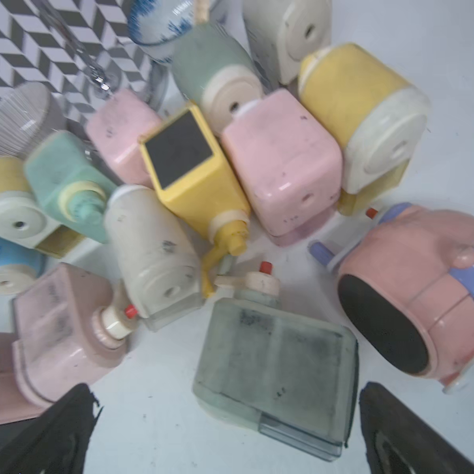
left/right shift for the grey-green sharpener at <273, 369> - 1.3 inches to the right.
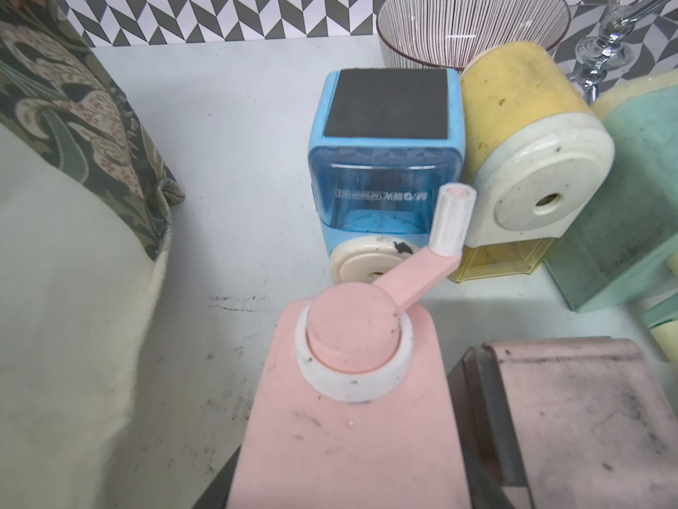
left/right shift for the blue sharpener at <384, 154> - 0.8 inches to the right.
